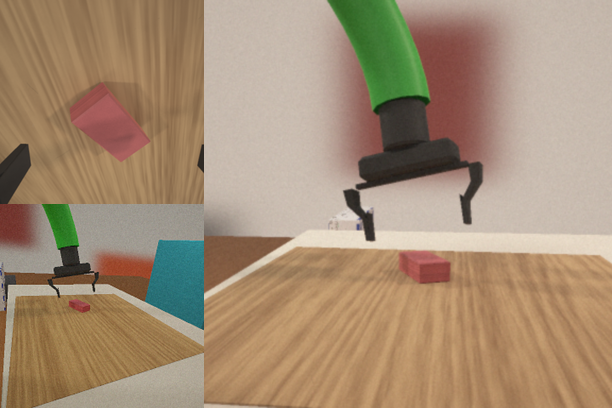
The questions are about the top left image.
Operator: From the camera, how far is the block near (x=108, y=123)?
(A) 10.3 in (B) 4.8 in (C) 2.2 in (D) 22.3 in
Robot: B
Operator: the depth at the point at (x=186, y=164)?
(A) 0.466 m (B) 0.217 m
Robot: B
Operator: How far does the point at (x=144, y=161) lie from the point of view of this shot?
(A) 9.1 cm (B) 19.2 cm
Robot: B
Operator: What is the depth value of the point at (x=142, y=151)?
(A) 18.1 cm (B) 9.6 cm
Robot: A
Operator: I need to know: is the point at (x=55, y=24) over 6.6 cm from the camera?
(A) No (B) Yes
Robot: B
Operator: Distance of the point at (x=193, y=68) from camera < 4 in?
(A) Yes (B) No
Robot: B
